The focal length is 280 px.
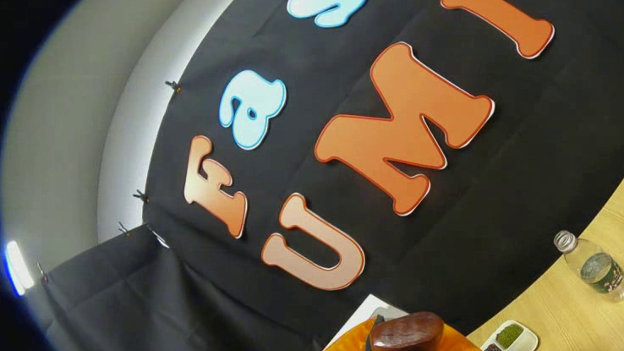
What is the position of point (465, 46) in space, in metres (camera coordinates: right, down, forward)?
(0.319, -0.353, 0.484)

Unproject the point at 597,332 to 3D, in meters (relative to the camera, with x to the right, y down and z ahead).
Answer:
(0.441, 0.302, 0.172)

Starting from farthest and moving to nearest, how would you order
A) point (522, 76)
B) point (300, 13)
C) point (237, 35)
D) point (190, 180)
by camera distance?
point (190, 180) → point (237, 35) → point (300, 13) → point (522, 76)

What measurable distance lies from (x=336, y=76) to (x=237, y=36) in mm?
421

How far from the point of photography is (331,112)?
647mm

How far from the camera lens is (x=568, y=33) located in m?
0.347

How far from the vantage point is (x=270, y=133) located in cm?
73.3

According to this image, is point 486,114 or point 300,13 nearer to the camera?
point 486,114

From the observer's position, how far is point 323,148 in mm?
666

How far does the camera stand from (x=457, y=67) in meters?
0.501

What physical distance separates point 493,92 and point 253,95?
629mm

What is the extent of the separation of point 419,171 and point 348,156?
0.173 meters

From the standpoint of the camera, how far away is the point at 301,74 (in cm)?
67.0

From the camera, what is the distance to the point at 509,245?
507 millimetres

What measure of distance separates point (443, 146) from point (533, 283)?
459 mm

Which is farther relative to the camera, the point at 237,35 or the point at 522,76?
the point at 237,35

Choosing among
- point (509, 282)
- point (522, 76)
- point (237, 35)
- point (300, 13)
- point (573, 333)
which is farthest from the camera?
point (237, 35)

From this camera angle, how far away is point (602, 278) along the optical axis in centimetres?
18.6

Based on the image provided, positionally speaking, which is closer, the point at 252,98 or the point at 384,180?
the point at 384,180

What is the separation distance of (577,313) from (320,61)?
0.872m

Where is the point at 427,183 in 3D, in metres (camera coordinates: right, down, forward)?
(0.260, 0.020, 0.573)

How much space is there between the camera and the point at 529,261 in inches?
19.12

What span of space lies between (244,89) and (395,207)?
57.5 cm
